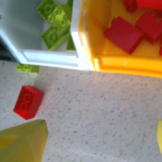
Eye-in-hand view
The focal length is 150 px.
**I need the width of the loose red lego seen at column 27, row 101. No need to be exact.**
approx. 4 centimetres

